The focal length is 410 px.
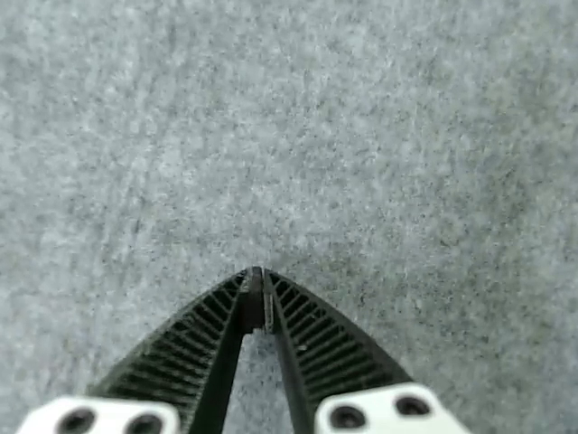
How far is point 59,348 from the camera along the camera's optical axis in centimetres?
13.6

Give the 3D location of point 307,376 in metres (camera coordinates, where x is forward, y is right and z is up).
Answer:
(0.083, 0.006, -0.033)

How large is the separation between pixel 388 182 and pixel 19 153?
0.13 meters

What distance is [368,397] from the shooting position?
73mm

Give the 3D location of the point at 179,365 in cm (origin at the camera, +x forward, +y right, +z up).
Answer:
(8.7, -2.1, -3.2)

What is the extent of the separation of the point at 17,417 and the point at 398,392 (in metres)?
0.13

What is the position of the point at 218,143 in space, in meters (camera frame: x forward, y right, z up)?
(0.138, -0.020, 0.023)

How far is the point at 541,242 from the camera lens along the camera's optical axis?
0.13 meters

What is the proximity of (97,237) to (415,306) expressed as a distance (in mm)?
107

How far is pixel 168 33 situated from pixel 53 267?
0.289ft

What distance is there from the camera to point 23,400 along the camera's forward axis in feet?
0.44

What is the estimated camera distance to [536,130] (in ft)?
0.44

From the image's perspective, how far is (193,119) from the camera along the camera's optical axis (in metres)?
0.14

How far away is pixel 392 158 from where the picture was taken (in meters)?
0.14

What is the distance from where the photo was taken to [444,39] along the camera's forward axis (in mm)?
137

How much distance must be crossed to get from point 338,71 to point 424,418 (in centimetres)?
10.7

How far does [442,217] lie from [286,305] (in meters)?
0.06

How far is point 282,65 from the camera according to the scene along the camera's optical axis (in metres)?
0.14
